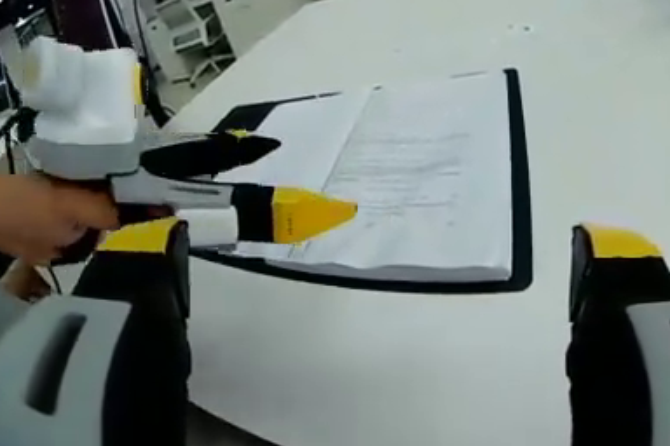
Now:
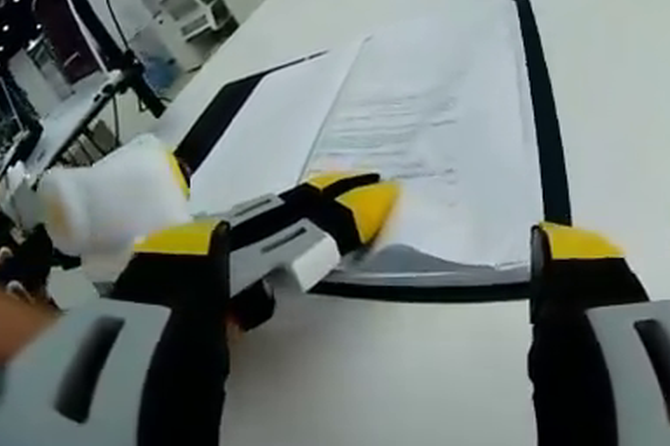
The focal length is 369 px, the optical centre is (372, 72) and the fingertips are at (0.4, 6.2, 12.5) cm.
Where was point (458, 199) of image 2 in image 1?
[451, 222]
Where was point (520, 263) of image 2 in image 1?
[501, 266]
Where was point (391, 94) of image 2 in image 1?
[398, 137]
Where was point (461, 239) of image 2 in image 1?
[454, 249]
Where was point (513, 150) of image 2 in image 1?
[495, 191]
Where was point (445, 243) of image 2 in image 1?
[442, 251]
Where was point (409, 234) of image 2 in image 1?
[413, 243]
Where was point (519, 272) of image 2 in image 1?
[497, 274]
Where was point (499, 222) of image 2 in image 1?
[487, 239]
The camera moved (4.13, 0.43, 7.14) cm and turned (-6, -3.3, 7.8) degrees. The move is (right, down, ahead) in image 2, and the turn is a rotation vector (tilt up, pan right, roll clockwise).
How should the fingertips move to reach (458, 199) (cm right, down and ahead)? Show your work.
Same point in image 1: (451, 222)
Lens distortion: too large to triangulate
Depth ≈ 20.1 cm
Right of the camera ≈ 5.0 cm
Down from the camera ≈ 7.4 cm
From the fingertips = (right, down, depth) - fingertips = (5.0, 7.4, 20.1) - (0.4, 6.2, 12.5) = (4.6, 1.2, 7.6) cm
Would the fingertips close on that exact spot? no
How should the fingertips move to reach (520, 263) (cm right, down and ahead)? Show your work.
Same point in image 1: (501, 266)
Lens distortion: too large to triangulate
Depth ≈ 14.8 cm
Right of the camera ≈ 7.0 cm
Down from the camera ≈ 9.1 cm
From the fingertips = (right, down, depth) - fingertips = (7.0, 9.1, 14.8) - (0.4, 6.2, 12.5) = (6.6, 2.9, 2.3) cm
Would the fingertips close on that exact spot? no
